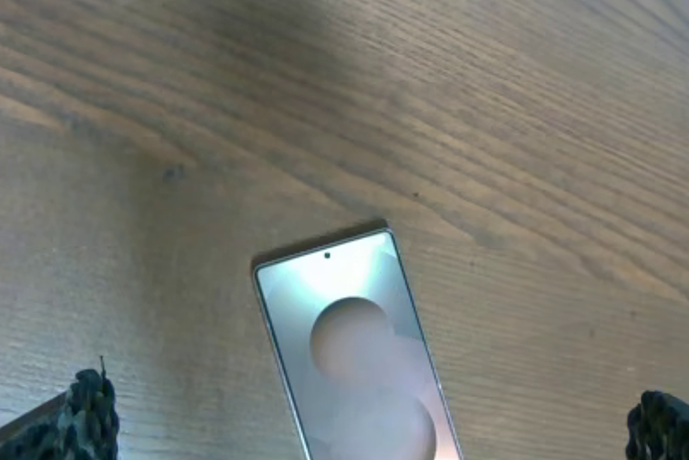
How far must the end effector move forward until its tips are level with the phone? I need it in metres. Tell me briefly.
About 0.150 meters along the axis.

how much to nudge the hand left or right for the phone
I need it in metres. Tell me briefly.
Maybe 0.013 meters to the left.

